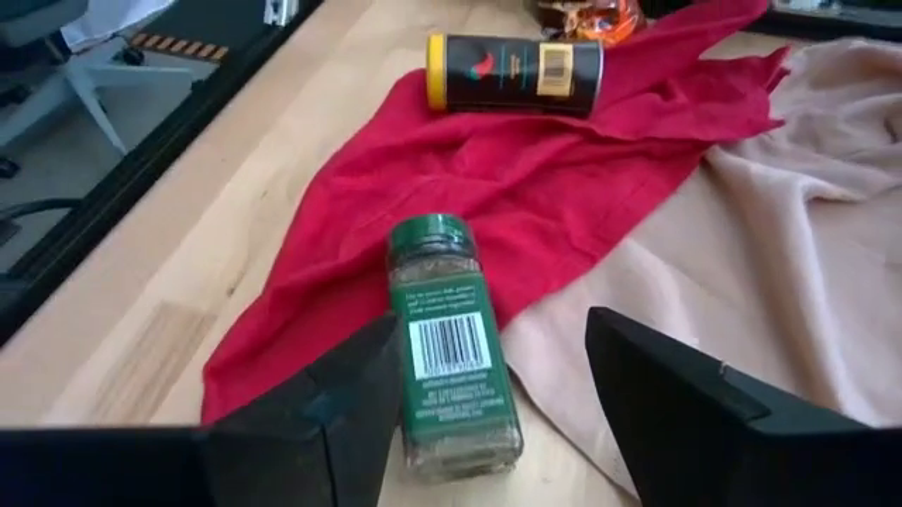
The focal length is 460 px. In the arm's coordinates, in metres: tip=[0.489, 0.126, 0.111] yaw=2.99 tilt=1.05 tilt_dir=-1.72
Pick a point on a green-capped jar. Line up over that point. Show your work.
Green-capped jar: at (450, 349)
Spot straight below the gripper: (484, 422)
Gap right in the picture ≈ -0.012 m
Gap up in the picture ≈ 0.025 m
Picture right, in the arm's axes = (cos(yaw), sin(yaw)) = (cos(2.99), sin(2.99)) = (-0.989, 0.151)
Picture up, in the arm's axes = (-sin(yaw), cos(yaw)) = (-0.151, -0.989)
Move = gap right * picture right + gap up * picture up = -0.012 * (-0.989, 0.151) + 0.025 * (-0.151, -0.989) = (0.008, -0.027) m
Goal = tip + move = (0.489, 0.126) + (0.008, -0.027) = (0.497, 0.099) m
Distance to move = sqrt(0.008^2 + (-0.027)^2) = 0.028 m
Already lined up (within 0.02 m)? 0.028 >= 0.02, so no
